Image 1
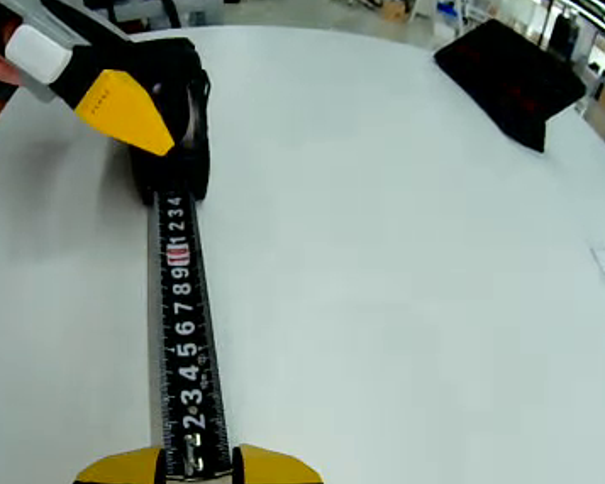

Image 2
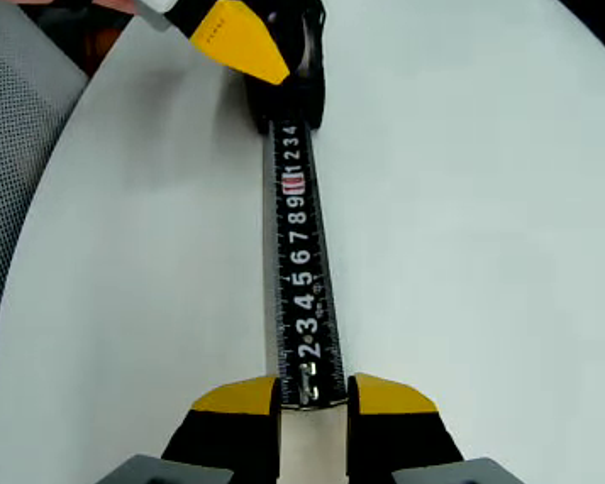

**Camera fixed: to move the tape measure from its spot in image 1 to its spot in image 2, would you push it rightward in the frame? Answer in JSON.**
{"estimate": "yes"}

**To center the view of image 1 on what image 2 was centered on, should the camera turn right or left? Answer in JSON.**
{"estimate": "left"}

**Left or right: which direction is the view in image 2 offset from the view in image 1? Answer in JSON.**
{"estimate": "left"}

